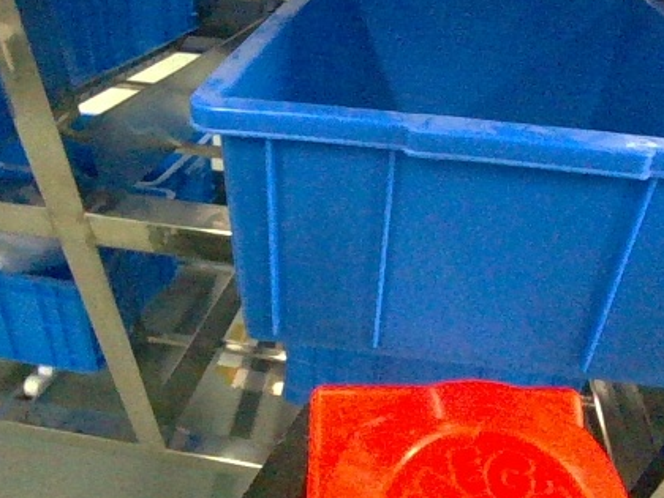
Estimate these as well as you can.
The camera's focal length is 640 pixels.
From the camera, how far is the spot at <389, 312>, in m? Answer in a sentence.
In camera coordinates, the spot at <389, 312> has a depth of 0.398 metres.

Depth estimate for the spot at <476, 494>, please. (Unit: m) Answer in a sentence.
In this image, the depth of the spot at <476, 494> is roughly 0.066 metres.

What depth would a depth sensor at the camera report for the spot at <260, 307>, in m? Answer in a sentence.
The distance between the camera and the spot at <260, 307> comes out to 0.414 metres.

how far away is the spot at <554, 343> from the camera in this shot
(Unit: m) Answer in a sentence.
In this image, the depth of the spot at <554, 343> is roughly 0.391 metres.

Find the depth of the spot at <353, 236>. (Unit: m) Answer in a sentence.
Measured from the camera, the spot at <353, 236> is 0.371 metres away.

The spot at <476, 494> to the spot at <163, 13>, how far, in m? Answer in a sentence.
The 3D distance between the spot at <476, 494> and the spot at <163, 13> comes to 1.157 metres.

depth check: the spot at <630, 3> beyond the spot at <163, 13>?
No

